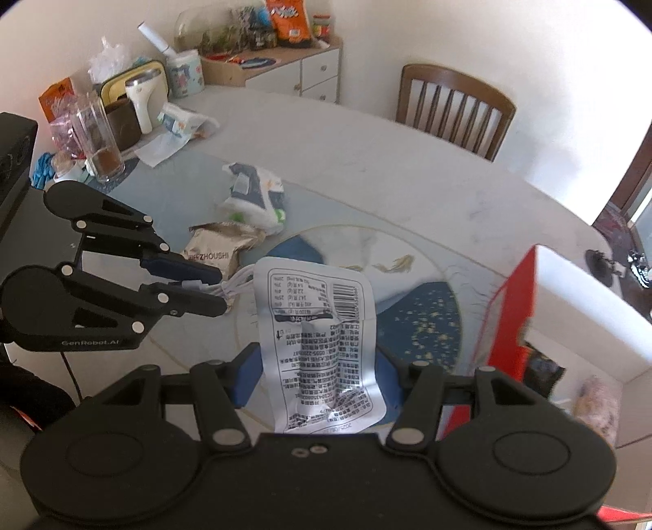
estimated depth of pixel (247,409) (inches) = 10.1
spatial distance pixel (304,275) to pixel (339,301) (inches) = 0.9
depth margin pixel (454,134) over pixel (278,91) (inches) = 7.9
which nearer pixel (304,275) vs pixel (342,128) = pixel (304,275)
